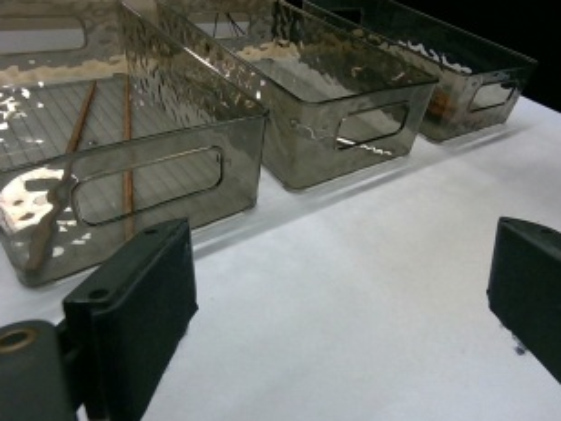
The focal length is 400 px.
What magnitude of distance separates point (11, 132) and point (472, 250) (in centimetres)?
37.3

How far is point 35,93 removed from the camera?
1.266 feet

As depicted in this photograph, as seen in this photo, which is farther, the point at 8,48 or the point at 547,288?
the point at 8,48

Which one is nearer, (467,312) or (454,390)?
(454,390)

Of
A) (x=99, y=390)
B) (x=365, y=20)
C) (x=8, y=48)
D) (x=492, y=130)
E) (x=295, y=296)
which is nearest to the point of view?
(x=99, y=390)

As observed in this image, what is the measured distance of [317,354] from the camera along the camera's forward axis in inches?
8.05

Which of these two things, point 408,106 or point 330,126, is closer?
point 330,126

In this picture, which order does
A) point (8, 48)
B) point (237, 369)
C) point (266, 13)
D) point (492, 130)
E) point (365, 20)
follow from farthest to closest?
point (365, 20)
point (266, 13)
point (492, 130)
point (8, 48)
point (237, 369)

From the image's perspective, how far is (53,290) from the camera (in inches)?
8.63

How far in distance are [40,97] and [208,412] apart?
1.115 ft

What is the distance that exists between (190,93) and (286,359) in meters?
0.225

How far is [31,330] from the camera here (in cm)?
6.5

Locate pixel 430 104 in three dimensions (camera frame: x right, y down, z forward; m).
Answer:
(0.156, -0.109, 0.396)

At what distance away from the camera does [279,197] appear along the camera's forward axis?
1.002 feet

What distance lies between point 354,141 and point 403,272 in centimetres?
11.6

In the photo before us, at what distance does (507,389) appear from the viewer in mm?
199

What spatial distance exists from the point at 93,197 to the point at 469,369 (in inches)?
10.13

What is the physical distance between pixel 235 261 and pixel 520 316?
0.186m

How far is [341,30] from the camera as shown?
0.417m

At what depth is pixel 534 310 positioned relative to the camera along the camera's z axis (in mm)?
76

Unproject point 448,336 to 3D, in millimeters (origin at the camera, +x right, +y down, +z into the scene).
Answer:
(98, 73, 221)

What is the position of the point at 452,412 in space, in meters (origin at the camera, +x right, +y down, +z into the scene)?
(0.085, 0.099, 0.187)

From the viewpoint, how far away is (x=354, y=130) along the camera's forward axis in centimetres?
30.7
